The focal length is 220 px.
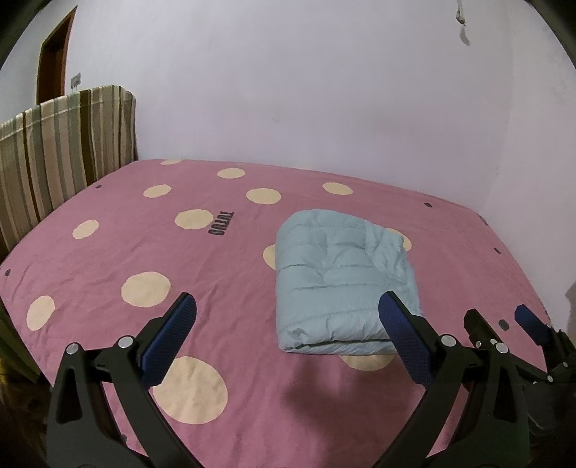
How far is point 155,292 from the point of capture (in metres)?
0.343

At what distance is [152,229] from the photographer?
1.639 ft

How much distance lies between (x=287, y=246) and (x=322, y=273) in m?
0.084

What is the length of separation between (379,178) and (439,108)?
1.413ft

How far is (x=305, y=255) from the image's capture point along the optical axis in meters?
0.361

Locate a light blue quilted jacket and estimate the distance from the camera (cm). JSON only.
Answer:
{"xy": [342, 277], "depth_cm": 32.6}

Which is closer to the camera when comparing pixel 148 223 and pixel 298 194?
pixel 148 223

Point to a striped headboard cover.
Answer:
(61,151)

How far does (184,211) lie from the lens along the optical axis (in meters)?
0.581

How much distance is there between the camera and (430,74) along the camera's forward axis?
576 mm

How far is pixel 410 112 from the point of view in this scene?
2.290ft

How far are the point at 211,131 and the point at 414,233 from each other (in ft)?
2.987

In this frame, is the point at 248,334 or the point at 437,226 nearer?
the point at 248,334

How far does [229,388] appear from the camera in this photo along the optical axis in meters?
0.229

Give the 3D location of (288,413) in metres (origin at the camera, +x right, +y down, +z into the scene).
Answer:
(0.002, 0.216, 0.210)

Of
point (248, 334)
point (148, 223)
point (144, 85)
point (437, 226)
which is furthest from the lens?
point (144, 85)

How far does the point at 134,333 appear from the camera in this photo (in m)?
0.266

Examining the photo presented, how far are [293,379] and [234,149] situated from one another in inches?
36.06

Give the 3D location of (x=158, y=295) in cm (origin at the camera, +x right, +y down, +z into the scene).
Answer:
(-22.7, 10.5, 33.8)
